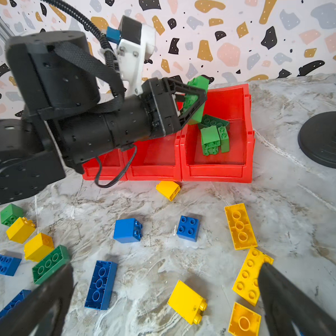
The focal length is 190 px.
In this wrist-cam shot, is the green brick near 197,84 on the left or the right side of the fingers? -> right
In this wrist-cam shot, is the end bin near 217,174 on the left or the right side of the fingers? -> right
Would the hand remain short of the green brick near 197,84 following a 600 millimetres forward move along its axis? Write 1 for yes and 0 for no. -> 0
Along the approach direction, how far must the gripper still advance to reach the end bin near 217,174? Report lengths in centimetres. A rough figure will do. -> around 23 centimetres
